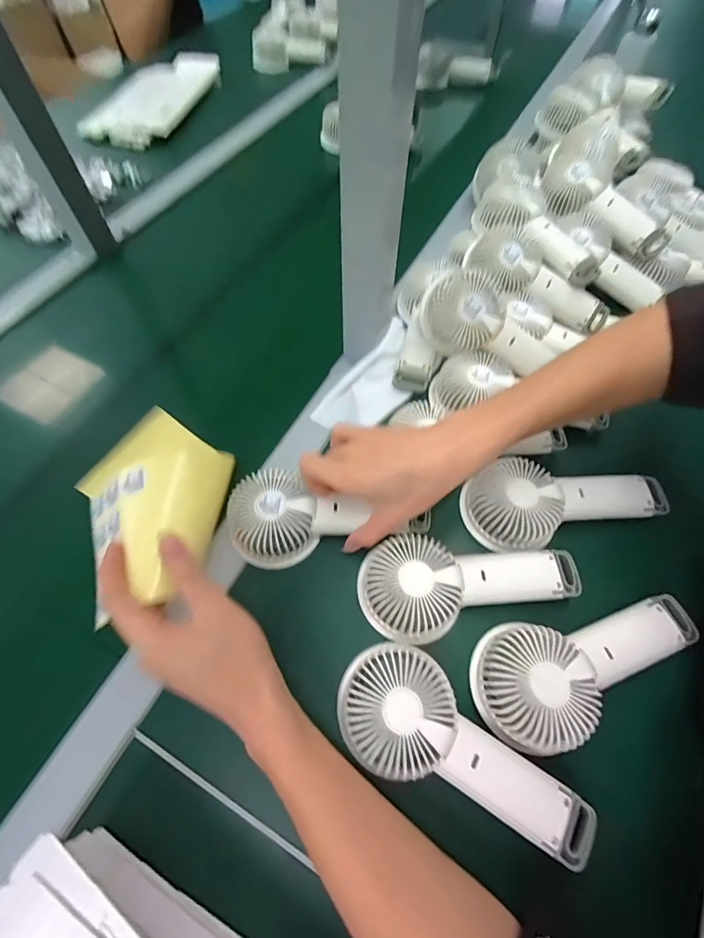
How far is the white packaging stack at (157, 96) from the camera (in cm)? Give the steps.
Edge pixels: (110, 145), (215, 53)
True size ≈ 26.9 cm
Apparent size = √((215 − 110)² + (145 − 53)²) = 140 px
Focal length ≈ 400 px
Depth = focal length × true size ÷ apparent size = 400 × 26.9 ÷ 140 = 76.9 cm
